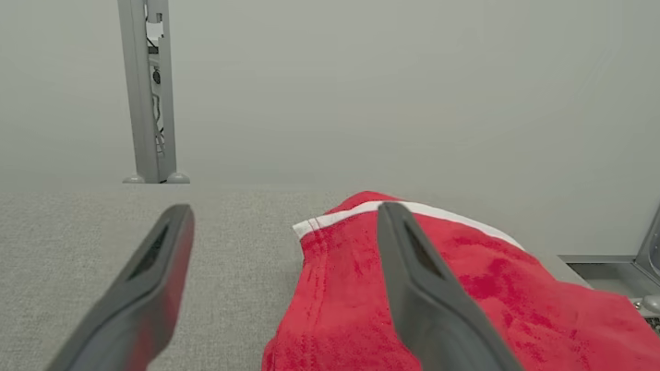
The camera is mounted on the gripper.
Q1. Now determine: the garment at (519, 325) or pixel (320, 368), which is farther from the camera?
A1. garment at (519, 325)

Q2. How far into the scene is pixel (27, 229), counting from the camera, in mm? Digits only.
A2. 344

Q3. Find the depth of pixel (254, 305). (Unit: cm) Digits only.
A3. 29.6

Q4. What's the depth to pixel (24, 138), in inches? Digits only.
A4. 27.2

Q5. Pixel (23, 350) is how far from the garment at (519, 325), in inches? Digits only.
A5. 10.5

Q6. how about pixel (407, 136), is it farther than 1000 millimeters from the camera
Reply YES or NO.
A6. NO

